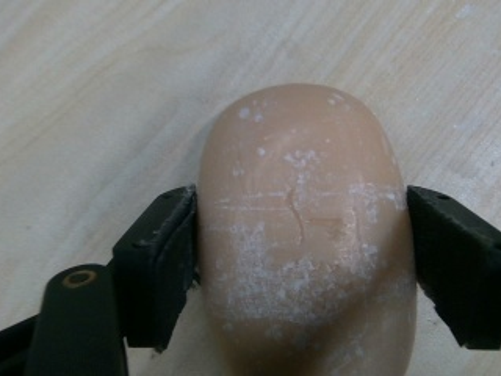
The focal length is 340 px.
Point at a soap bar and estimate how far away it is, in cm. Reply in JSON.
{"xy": [306, 253], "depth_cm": 7.3}
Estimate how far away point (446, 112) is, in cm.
11.6
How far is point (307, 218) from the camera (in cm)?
7.4
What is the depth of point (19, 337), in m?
0.061
